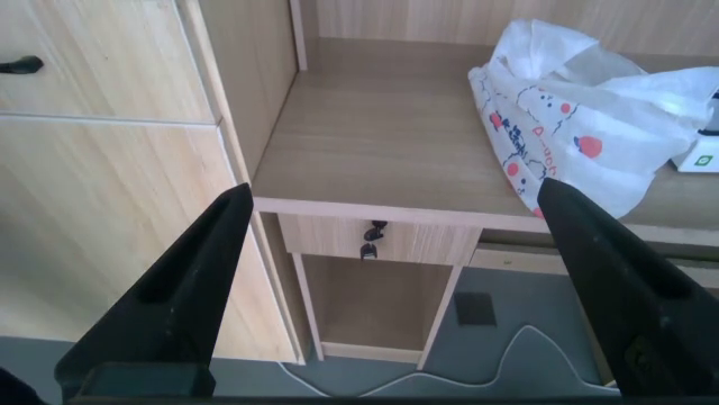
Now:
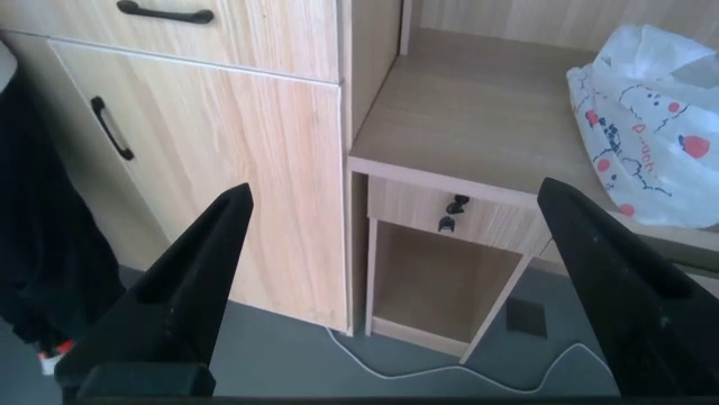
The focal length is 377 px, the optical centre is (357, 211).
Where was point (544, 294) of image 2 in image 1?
[488, 282]
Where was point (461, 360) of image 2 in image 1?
[418, 366]
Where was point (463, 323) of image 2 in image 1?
[413, 332]
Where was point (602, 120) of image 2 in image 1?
[506, 122]
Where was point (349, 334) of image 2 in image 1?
[302, 363]
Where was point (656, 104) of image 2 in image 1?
[550, 105]
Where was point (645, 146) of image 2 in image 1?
[546, 149]
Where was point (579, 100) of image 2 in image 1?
[482, 103]
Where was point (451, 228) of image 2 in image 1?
[373, 254]
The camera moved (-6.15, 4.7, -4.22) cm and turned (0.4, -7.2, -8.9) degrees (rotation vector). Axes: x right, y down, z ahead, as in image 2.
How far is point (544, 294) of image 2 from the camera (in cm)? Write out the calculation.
Match in image 1: (488, 282)
Lens distortion: small
Without the rotation = (488, 282) rotated by (-0.4, 7.2, 8.9) degrees = (530, 313)
Disparity in y = 313 - 294 = 19 px
Pixels from centre = 313 - 211 = 102 px
Depth = (focal length * move down - pixels from centre * move ahead) / disparity = (377 * 4.7 - 102 * (-4.22)) / 19 = (1771.9 - (-430.44)) / 19 = 2202.34 / 19 = 115.9 cm
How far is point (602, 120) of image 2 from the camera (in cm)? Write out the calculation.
Match in image 1: (506, 122)
Lens distortion: small
Without the rotation = (506, 122) rotated by (-0.4, 7.2, 8.9) degrees = (576, 149)
Disparity in y = 149 - 120 = 29 px
Pixels from centre = 149 - 211 = -62 px
Depth = (focal length * move down - pixels from centre * move ahead) / disparity = (377 * 4.7 - (-62) * (-4.22)) / 29 = (1771.9 - 261.64) / 29 = 1510.26 / 29 = 52.1 cm
